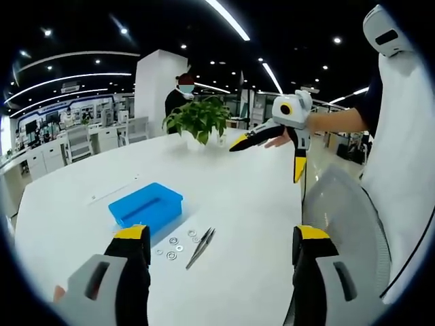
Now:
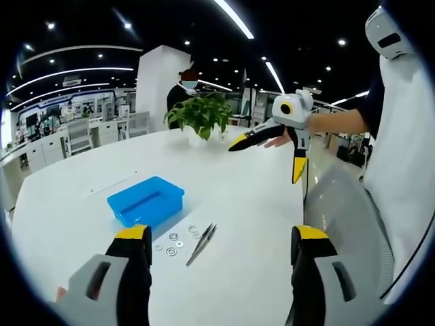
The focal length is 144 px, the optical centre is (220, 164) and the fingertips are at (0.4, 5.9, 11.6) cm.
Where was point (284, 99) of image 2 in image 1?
[283, 100]
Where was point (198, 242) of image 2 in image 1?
[197, 246]
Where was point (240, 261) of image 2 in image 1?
[239, 264]
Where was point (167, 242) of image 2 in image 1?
[167, 246]
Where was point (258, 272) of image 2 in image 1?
[256, 273]
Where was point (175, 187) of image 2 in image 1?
[173, 193]
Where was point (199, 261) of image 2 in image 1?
[199, 264]
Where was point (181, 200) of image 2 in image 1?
[180, 205]
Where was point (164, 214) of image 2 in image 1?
[164, 219]
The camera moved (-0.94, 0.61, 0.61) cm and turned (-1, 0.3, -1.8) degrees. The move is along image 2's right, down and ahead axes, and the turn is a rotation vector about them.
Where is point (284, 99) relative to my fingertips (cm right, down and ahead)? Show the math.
In image 1: (283, 100)
Lens distortion: too large to triangulate
Depth ~ 24.5 cm
Right of the camera ~ 12.7 cm
Down from the camera ~ -12.8 cm
From the fingertips = (right, down, depth) - fingertips = (12.7, -12.8, 24.5) - (0.4, 5.9, 11.6) = (12.3, -18.7, 12.9) cm
Between the fingers? no
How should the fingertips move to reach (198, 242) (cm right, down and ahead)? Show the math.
In image 1: (197, 246)
Lens distortion: too large to triangulate
Depth ~ 25.5 cm
Right of the camera ~ -4.5 cm
Down from the camera ~ 15.8 cm
From the fingertips = (right, down, depth) - fingertips = (-4.5, 15.8, 25.5) - (0.4, 5.9, 11.6) = (-4.9, 9.9, 13.9) cm
Between the fingers? no
